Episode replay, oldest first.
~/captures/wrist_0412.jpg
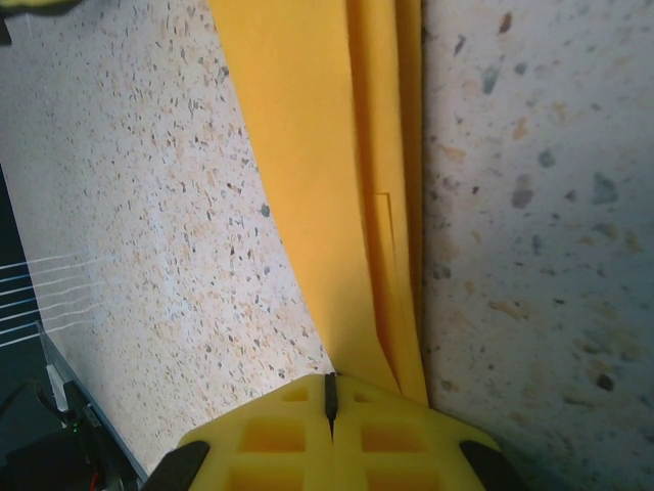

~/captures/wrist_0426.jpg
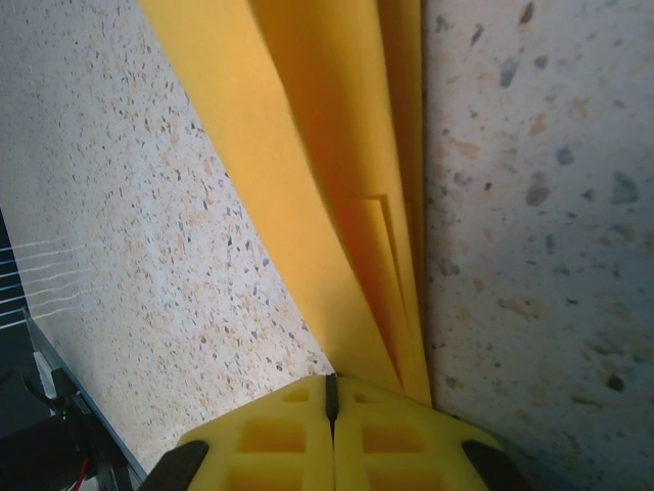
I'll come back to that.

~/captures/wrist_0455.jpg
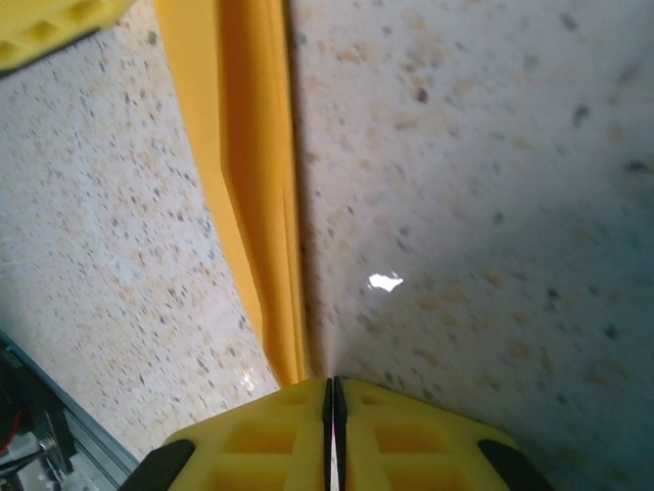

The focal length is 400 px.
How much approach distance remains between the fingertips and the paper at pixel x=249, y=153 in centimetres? 1.7
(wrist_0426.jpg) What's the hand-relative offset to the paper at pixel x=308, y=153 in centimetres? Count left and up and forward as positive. +0.5, +5.6, +0.4
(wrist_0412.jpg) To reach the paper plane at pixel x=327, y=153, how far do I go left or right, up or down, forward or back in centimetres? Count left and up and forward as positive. +0.2, +5.5, +0.8
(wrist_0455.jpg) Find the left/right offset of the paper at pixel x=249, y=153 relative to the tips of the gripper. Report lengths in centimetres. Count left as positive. +1.8
